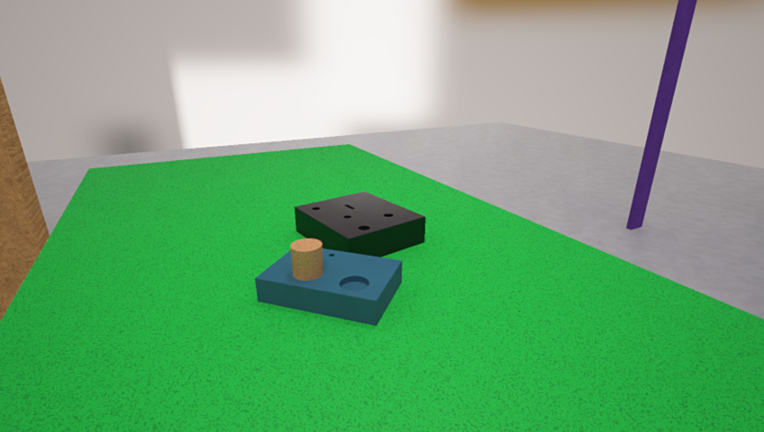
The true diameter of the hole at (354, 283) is 0.025 m.
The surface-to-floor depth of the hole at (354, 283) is 0.006 m.
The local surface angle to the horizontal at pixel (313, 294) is 90 degrees.
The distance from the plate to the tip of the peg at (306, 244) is 0.028 m.
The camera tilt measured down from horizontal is 21 degrees.
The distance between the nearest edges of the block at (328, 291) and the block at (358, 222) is 0.011 m.
